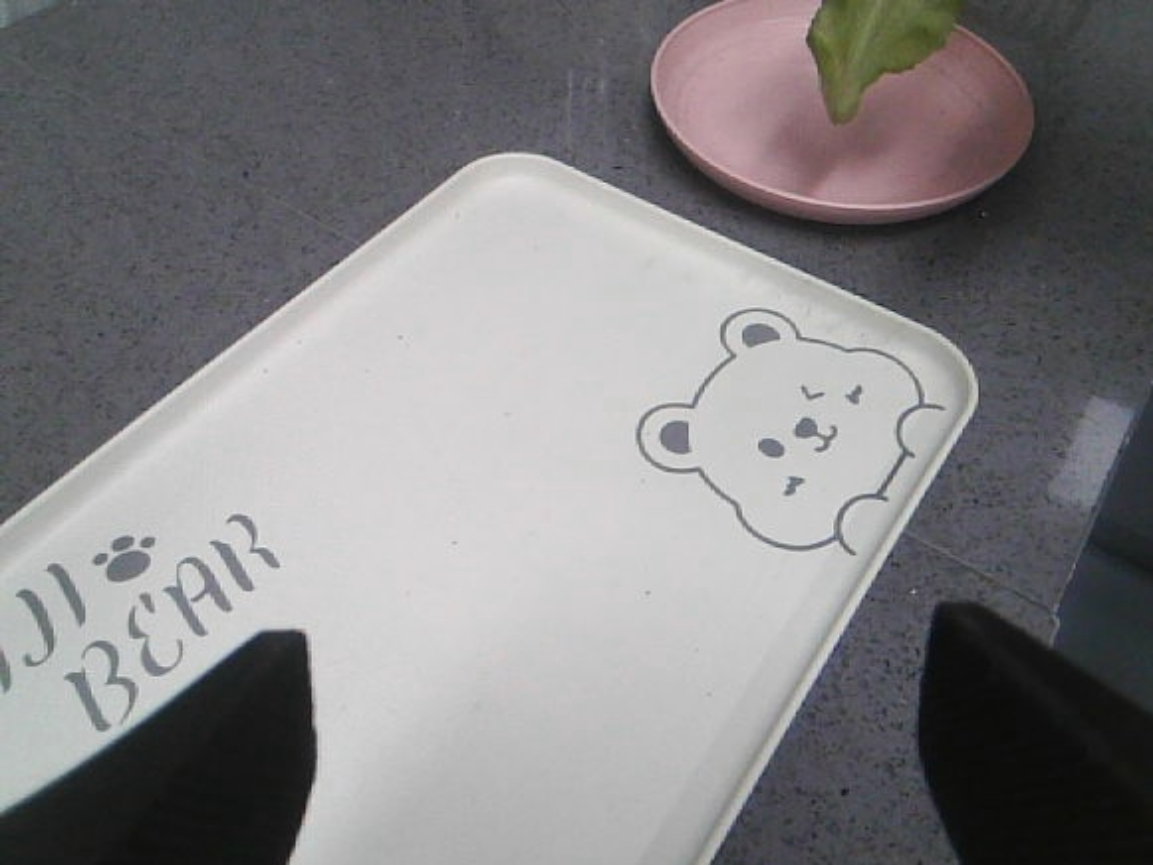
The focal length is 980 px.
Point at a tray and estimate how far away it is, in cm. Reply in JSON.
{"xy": [499, 498], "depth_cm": 37.8}
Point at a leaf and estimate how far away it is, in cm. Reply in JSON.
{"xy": [876, 42], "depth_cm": 42.2}
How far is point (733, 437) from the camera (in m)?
0.40
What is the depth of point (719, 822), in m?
0.30
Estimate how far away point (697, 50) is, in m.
0.55
